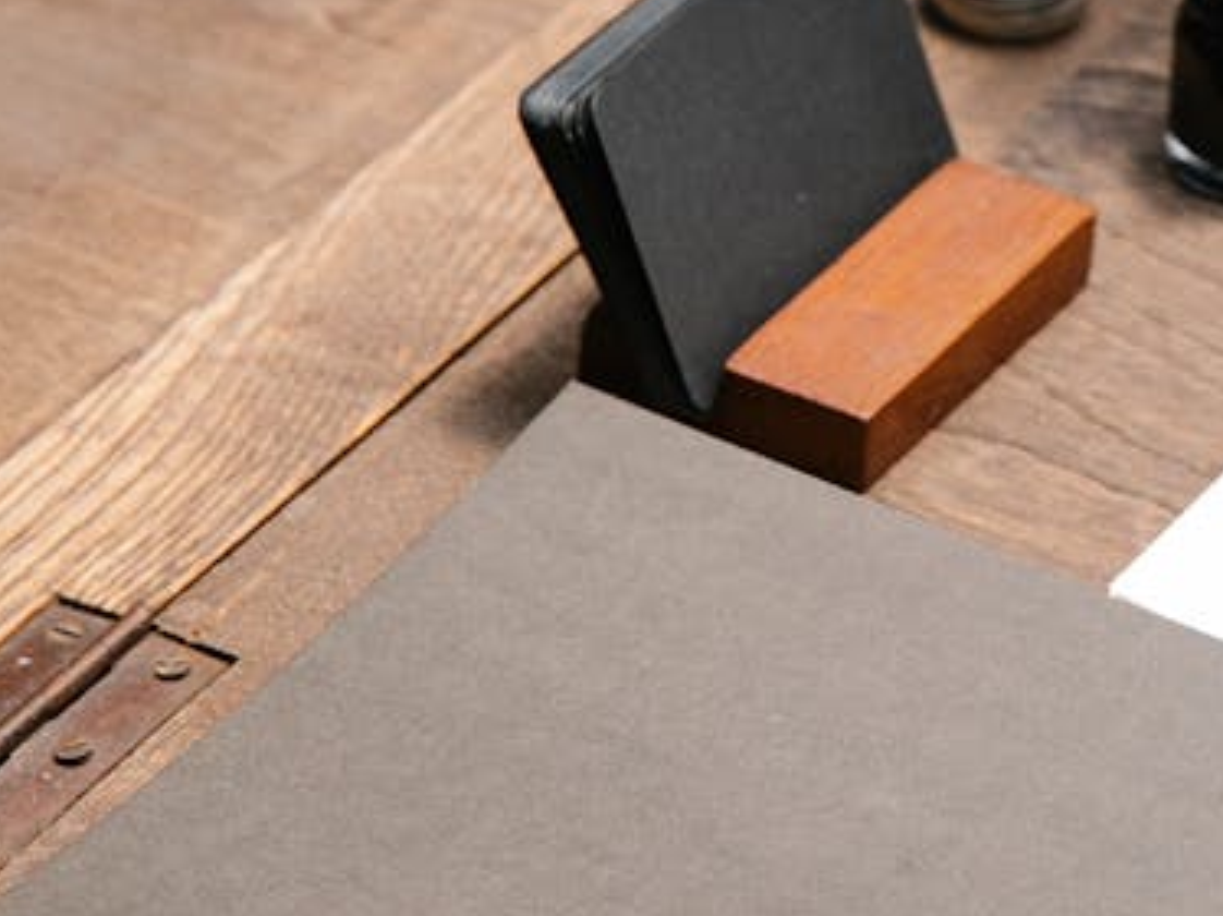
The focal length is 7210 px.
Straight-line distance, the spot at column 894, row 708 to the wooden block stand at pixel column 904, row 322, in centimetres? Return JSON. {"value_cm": 8.8}
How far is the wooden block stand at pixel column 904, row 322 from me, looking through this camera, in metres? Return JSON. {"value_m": 1.072}
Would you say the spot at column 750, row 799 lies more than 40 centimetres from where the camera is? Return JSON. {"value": true}
